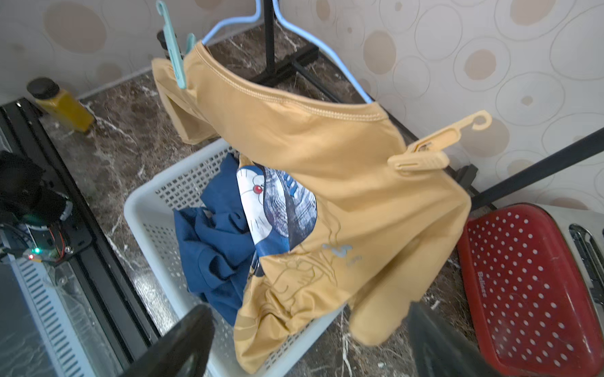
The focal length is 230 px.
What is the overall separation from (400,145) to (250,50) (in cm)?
68.3

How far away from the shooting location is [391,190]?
0.675 feet

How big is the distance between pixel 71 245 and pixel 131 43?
1.640 ft

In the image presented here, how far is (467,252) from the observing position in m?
0.480

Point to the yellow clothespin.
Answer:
(429, 153)

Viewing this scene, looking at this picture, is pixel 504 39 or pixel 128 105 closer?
pixel 504 39

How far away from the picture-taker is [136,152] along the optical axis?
1.751ft

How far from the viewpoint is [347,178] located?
21.5 centimetres

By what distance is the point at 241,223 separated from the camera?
32.0cm

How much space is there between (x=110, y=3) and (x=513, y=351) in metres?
1.050

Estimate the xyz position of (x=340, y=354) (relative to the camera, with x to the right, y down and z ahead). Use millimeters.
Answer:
(71, 282, 414)

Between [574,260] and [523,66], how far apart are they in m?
0.329

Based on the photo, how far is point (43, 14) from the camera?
1.604ft

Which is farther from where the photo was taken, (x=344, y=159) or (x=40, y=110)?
(x=40, y=110)

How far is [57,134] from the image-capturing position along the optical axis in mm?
534

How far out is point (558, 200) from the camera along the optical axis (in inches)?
19.07

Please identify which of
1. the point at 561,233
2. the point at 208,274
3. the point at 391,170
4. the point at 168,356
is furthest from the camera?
the point at 561,233

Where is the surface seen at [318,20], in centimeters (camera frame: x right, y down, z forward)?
(5.4, -49.9, 71.7)
